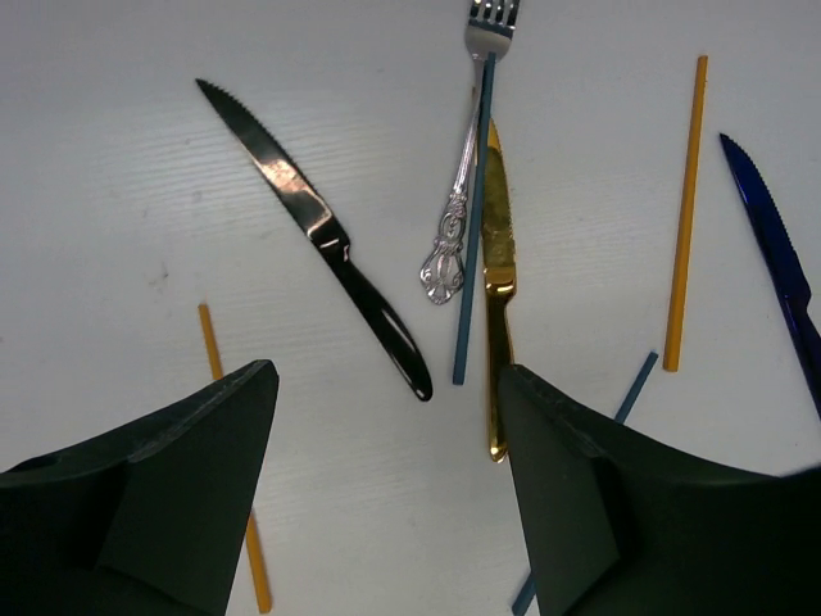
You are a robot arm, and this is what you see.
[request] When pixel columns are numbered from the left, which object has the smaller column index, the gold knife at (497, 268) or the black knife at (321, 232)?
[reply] the black knife
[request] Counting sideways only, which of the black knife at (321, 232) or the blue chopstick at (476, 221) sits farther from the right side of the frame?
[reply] the black knife
